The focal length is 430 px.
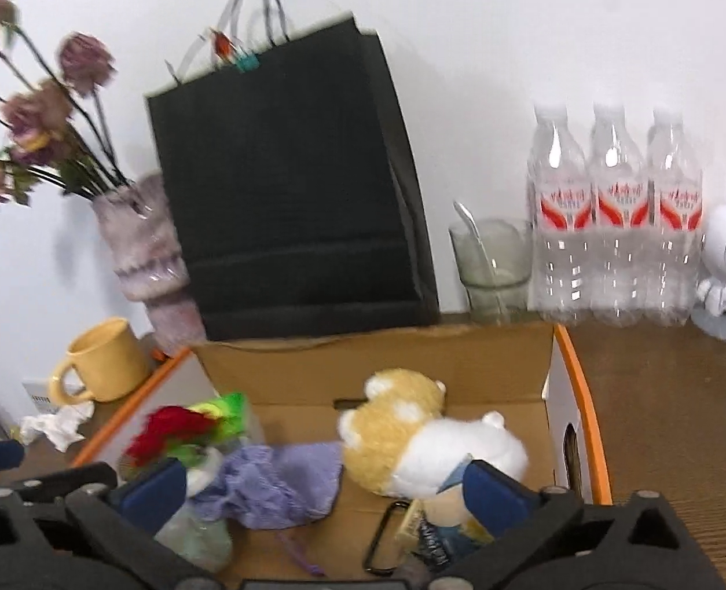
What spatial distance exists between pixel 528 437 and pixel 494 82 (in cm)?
34.6

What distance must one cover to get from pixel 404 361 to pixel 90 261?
0.65m

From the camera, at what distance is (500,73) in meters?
0.39

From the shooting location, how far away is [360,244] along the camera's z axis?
395mm

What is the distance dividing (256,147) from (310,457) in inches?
11.21

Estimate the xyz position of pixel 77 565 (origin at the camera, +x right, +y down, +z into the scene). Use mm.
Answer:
(-44, 40, 45)

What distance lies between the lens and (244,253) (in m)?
0.44

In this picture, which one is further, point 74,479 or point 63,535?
point 74,479

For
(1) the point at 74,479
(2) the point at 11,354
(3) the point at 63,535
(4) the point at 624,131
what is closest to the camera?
(3) the point at 63,535

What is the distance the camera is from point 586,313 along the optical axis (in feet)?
1.44

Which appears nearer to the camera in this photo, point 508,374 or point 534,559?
point 534,559

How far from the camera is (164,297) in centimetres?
51.1

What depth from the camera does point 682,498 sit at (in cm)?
20.5

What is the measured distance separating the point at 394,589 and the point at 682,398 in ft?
1.20

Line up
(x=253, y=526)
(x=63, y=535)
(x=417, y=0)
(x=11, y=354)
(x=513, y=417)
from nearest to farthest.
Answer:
(x=63, y=535) < (x=253, y=526) < (x=513, y=417) < (x=417, y=0) < (x=11, y=354)

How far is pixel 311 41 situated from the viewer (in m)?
0.33

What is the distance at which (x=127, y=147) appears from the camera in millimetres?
555

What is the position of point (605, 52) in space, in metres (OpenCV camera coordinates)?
(0.254, -0.261, 0.344)

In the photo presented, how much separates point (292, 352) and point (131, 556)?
31.5 centimetres

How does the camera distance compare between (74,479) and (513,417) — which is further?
(513,417)

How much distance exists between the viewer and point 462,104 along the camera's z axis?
1.384 ft

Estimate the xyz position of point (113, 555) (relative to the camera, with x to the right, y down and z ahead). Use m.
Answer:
(-0.041, 0.042, 0.052)

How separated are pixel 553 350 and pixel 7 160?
65.0 centimetres
